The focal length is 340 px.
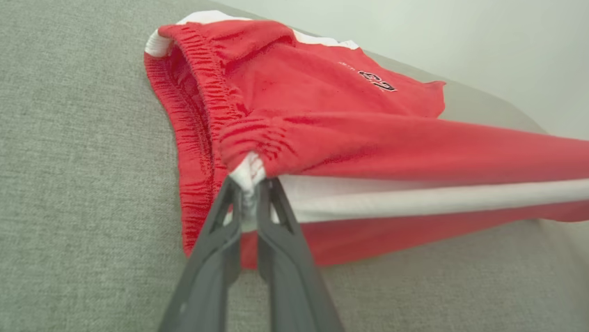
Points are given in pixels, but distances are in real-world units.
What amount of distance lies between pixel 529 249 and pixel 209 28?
0.288 meters

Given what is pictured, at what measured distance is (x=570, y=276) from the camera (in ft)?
0.936

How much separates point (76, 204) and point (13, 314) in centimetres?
4.9

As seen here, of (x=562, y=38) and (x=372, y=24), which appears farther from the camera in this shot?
(x=562, y=38)

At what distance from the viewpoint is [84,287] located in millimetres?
121

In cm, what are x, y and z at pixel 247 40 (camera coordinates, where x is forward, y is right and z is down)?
(23.6, -3.3, -8.8)

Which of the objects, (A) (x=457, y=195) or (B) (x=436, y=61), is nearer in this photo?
(A) (x=457, y=195)

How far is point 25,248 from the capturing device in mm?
117

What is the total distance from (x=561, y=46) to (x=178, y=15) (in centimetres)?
90.5

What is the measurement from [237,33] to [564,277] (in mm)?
308

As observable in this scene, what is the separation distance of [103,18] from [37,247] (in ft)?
0.635

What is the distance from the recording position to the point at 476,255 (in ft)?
0.808

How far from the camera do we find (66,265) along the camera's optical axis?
0.399 feet

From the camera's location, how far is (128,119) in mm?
180

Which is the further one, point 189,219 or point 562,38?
point 562,38

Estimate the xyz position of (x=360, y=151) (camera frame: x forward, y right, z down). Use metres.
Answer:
(0.128, 0.024, -0.005)

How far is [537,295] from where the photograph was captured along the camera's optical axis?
250 mm

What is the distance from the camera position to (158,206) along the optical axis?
0.156 metres

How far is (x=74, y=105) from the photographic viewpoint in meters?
0.169

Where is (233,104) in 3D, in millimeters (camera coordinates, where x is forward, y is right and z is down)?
(182, -33, -33)

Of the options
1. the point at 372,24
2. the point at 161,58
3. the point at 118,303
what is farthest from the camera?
the point at 372,24

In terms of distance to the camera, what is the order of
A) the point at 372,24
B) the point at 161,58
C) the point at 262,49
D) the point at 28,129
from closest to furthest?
the point at 28,129 → the point at 161,58 → the point at 262,49 → the point at 372,24

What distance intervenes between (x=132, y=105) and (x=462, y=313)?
229 mm
